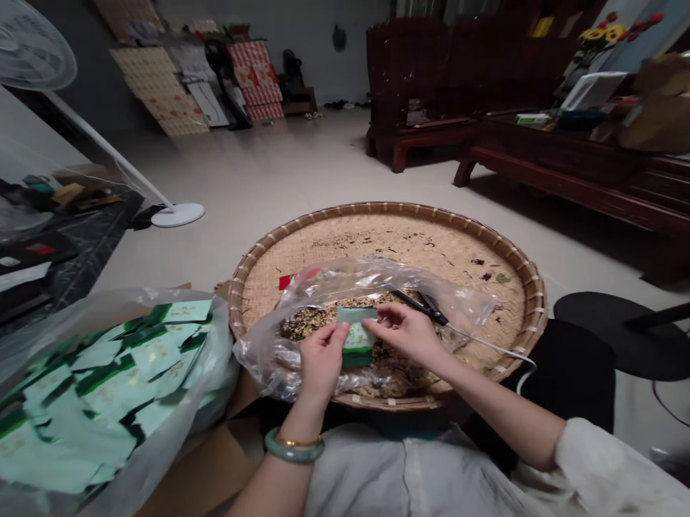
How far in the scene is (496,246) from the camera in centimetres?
56.2

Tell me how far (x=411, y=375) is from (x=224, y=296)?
417 mm

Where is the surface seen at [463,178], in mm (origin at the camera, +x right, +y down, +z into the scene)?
(899, -803, 1668)

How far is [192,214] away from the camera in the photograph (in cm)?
167.1

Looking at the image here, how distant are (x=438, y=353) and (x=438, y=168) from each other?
2173 mm

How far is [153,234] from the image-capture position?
1.633m

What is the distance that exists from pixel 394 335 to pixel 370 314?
1.91 inches

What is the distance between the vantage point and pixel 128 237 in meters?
1.591

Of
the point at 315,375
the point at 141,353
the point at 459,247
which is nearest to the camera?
the point at 315,375

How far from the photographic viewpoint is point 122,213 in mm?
1662

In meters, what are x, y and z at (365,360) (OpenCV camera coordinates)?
(0.031, 0.202, 0.334)

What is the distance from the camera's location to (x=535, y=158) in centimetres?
117.1

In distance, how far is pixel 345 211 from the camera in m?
0.746

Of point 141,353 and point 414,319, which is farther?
point 141,353

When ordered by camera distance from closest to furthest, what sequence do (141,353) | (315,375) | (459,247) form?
1. (315,375)
2. (141,353)
3. (459,247)

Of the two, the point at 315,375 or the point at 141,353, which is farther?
the point at 141,353

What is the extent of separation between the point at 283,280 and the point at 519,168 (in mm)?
1533

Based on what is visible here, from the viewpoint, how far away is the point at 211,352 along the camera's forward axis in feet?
1.061

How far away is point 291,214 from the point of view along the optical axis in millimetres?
1800

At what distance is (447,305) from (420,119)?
1975mm

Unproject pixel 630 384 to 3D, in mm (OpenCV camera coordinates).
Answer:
(916, 538, 696)

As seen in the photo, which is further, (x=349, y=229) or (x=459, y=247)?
(x=349, y=229)

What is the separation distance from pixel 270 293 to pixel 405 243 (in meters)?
0.417
